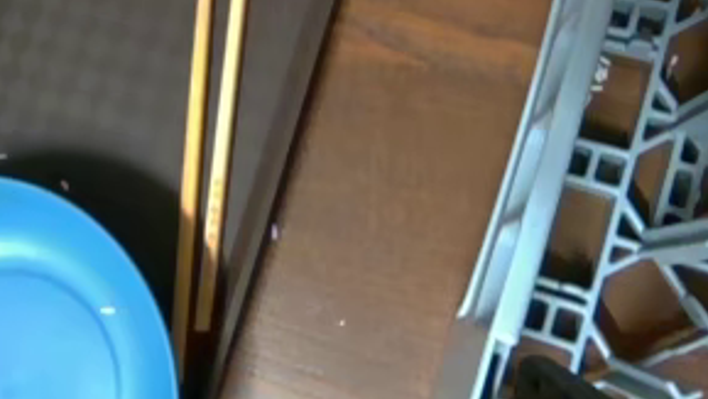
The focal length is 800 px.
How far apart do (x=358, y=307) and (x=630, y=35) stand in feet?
0.542

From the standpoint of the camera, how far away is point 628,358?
1.175 ft

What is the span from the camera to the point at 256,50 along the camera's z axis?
383 millimetres

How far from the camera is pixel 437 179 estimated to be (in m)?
0.376

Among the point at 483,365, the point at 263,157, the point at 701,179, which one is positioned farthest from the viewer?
the point at 263,157

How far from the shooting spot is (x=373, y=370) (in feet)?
1.211

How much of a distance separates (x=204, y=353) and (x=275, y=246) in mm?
60

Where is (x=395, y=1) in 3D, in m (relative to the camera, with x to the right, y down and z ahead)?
(0.019, -0.096, 0.386)

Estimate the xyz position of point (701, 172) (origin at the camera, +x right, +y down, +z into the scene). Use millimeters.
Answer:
(136, -12, 349)

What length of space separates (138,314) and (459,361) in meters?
0.139

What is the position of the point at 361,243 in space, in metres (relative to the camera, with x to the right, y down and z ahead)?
(0.001, 0.020, 0.375)

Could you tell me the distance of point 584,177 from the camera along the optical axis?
0.355 meters

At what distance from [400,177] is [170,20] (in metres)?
0.138

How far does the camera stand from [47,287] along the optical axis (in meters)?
0.376

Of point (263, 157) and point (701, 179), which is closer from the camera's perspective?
point (701, 179)

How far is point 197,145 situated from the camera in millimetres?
378

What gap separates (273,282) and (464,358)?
0.339 feet

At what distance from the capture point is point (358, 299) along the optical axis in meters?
0.373

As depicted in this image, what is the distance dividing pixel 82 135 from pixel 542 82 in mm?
218

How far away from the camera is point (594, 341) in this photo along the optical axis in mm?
350

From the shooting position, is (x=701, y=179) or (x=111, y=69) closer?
(x=701, y=179)

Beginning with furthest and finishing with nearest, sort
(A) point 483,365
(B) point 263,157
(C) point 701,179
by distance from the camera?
(B) point 263,157 → (C) point 701,179 → (A) point 483,365

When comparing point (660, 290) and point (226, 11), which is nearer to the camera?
point (660, 290)
